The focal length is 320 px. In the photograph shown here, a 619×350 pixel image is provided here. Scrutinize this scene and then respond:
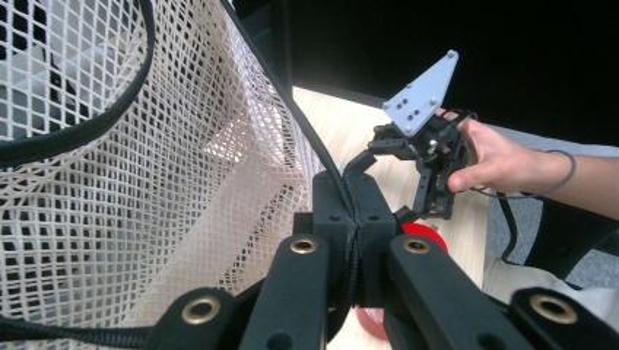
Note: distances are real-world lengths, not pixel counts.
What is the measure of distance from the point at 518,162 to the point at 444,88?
11.5cm

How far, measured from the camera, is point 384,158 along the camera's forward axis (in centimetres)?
47.6

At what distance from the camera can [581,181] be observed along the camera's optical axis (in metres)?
0.32

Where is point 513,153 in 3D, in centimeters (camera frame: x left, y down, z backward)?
(-20.4, -2.2, -31.6)

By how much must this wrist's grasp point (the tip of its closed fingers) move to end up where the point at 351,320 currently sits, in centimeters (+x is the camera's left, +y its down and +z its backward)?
(-3.1, 13.5, -19.8)

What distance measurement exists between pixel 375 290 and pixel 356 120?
0.48 m

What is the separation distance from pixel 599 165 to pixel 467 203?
0.14m

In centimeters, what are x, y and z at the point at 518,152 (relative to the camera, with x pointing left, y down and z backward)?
(-21.1, -2.3, -31.7)

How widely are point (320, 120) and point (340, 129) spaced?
4.0cm

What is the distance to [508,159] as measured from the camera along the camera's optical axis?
31.3 cm

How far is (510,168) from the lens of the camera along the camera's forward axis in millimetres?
311

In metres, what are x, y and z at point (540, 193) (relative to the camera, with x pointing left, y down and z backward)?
(-0.245, 0.019, -0.333)

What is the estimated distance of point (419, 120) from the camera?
28.2 centimetres

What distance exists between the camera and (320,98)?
582mm

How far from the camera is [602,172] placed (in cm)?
32.0

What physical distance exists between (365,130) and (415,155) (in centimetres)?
18.1

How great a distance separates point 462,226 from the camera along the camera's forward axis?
0.39m

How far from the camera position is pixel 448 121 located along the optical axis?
0.973 feet

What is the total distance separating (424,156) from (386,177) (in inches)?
5.21
